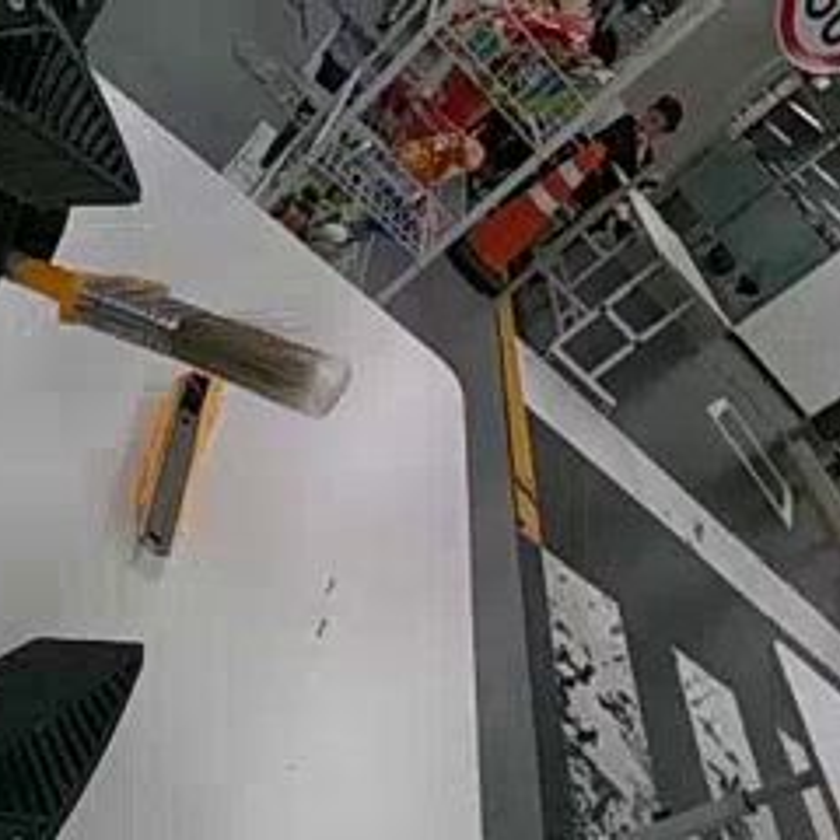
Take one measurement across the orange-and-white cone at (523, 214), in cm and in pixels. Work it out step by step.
Actual size ≈ 61.6 cm
Opposite edges: (482, 261), (580, 151)
Size in pixels = √((580 − 482)² + (261 − 151)²) = 147 px
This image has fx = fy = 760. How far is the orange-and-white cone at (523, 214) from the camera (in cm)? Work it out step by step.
Distance from the camera = focal length × actual size ÷ size in pixels = 760 × 61.6 ÷ 147 = 318.5 cm
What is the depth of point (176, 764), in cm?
35.6
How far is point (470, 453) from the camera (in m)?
2.48
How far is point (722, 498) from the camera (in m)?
4.44
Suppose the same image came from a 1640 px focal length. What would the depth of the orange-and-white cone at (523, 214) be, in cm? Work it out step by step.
Distance from the camera = focal length × actual size ÷ size in pixels = 1640 × 61.6 ÷ 147 = 687.2 cm
